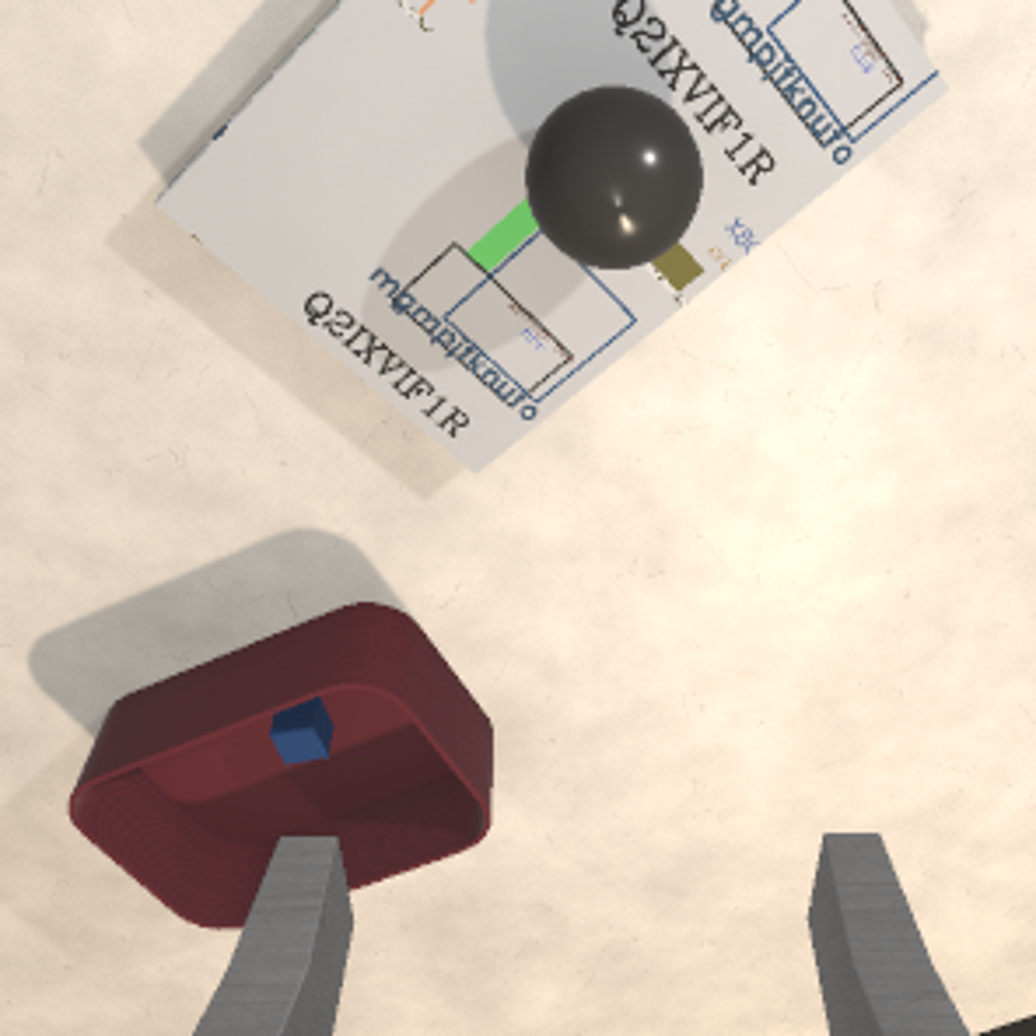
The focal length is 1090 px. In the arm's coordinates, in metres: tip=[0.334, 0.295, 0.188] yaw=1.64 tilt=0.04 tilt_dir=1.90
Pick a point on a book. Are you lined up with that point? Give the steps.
Book: pixel (526, 12)
Going straight down, the gripper lands at: (551, 227)
Offset right in the picture ≈ -0.006 m
Offset up in the picture ≈ 0.054 m
Picture right, in the arm's axes = (cos(yaw), sin(yaw)) = (cos(1.64), sin(1.64)) = (-0.069, 0.998)
Picture up, in the arm's axes = (-sin(yaw), cos(yaw)) = (-0.998, -0.069)
Move = offset right × picture right + offset up × picture up = -0.006 × (-0.069, 0.998) + 0.054 × (-0.998, -0.069) = (-0.053, -0.010) m
Goal = tip + move = (0.334, 0.295) + (-0.053, -0.010) = (0.281, 0.285) m
Distance to move = √((-0.053)² + (-0.010)²) = 0.054 m
Lined up (within 0.02 m)? 0.054 ≥ 0.02, so no
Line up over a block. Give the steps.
Block: pixel (302, 733)
Going straight down, the gripper lands at: (551, 227)
Offset right in the picture ≈ -0.118 m
Offset up in the picture ≈ -0.259 m
Picture right, in the arm's axes = (cos(yaw), sin(yaw)) = (cos(1.64), sin(1.64)) = (-0.069, 0.998)
Picture up, in the arm's axes = (-sin(yaw), cos(yaw)) = (-0.998, -0.069)
Move = offset right × picture right + offset up × picture up = -0.118 × (-0.069, 0.998) + (-0.259) × (-0.998, -0.069) = (0.267, -0.100) m
Goal = tip + move = (0.334, 0.295) + (0.267, -0.100) = (0.601, 0.195) m
Distance to move = √(0.267² + (-0.100)²) = 0.285 m
Lined up to begin with (within 0.02 m)? 0.285 ≥ 0.02, so no
